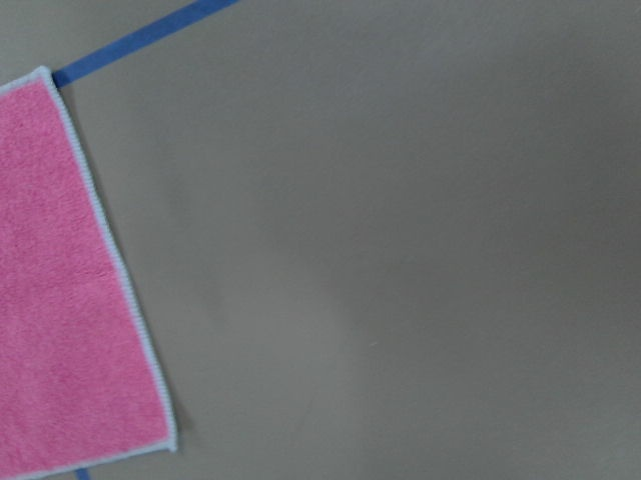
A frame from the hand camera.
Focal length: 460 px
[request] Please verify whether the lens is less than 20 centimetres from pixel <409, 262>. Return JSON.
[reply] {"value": false}
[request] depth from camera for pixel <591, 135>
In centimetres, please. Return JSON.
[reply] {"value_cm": 21.7}
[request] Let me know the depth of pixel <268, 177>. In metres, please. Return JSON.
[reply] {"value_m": 0.253}
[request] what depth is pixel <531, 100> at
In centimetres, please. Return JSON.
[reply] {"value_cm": 22.1}
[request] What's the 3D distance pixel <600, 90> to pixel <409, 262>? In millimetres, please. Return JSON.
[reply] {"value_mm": 120}
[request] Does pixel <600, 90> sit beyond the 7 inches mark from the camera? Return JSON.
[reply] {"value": true}
